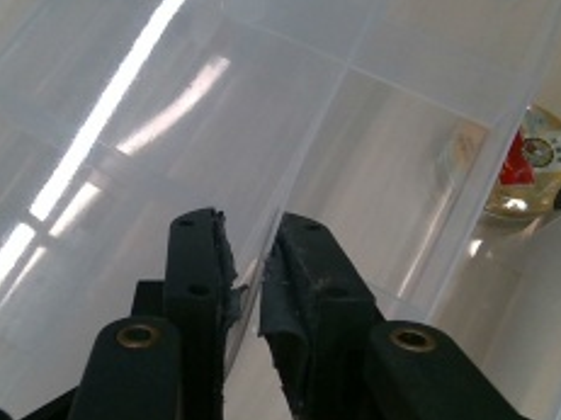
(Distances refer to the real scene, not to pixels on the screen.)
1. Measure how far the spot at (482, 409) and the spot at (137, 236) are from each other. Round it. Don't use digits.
twenty-five centimetres
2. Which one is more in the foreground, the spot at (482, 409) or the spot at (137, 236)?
the spot at (482, 409)
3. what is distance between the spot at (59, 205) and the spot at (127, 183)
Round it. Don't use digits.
four centimetres
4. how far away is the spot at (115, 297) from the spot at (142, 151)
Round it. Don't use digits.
nine centimetres
